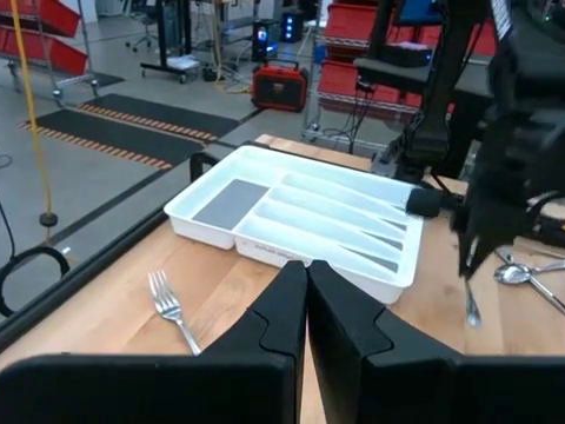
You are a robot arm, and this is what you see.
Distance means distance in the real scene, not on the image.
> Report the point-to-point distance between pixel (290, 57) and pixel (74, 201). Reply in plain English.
Around 2.98 m.
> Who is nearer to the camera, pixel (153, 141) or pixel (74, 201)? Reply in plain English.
Pixel (74, 201), I think.
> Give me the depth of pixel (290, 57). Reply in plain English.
Roughly 4.25 m from the viewpoint.
